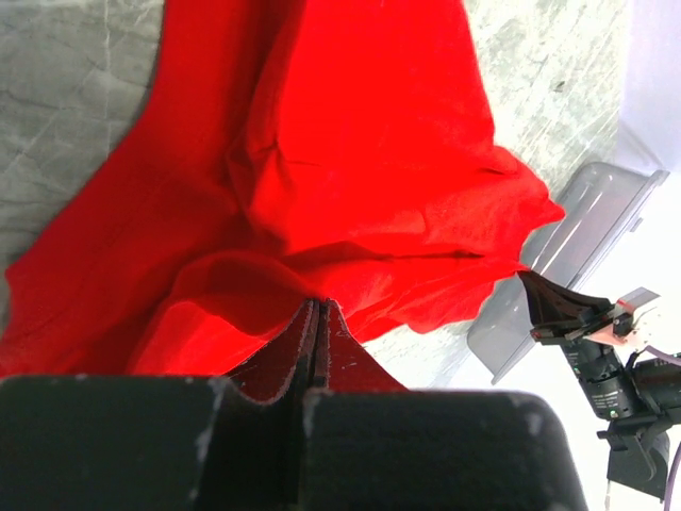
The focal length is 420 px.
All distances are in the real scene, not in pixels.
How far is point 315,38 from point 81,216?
9.5cm

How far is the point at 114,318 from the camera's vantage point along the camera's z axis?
0.148m

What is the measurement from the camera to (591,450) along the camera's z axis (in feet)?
2.824

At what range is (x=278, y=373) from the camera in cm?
8.1

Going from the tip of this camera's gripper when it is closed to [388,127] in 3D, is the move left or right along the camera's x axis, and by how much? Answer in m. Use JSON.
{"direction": "right", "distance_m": 0.029}

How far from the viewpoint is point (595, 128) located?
21.13 inches

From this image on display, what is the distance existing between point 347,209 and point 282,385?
0.438 ft

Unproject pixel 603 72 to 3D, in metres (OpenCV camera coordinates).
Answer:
(0.275, -0.193, 0.428)

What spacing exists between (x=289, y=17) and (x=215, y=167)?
56mm

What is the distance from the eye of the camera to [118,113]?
12.2 centimetres

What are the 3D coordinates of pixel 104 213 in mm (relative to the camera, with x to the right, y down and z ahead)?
(-75, -14, 133)

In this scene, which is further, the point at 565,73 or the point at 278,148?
the point at 565,73

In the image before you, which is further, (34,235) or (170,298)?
(170,298)

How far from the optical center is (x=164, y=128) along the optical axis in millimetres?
132

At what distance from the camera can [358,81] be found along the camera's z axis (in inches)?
6.37

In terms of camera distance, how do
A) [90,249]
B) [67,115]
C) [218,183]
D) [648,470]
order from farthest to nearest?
[648,470] → [218,183] → [90,249] → [67,115]

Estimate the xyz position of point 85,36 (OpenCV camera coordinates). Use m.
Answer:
(-0.065, -0.057, 0.106)

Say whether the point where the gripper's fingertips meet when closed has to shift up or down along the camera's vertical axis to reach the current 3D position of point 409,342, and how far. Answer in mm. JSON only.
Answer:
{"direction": "down", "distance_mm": 86}

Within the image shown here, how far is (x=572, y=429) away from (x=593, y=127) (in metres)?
0.664

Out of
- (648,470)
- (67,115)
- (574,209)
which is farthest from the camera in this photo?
(574,209)

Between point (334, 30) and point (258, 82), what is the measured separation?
0.032 m

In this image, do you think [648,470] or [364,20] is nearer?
[364,20]

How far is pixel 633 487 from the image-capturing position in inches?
19.10

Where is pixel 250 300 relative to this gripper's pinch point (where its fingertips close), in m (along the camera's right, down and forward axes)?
(-0.031, 0.000, 0.026)

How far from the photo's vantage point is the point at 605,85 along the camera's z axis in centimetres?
45.7

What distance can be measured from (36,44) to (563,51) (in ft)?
1.150

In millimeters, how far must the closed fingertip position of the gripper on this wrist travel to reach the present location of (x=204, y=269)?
52
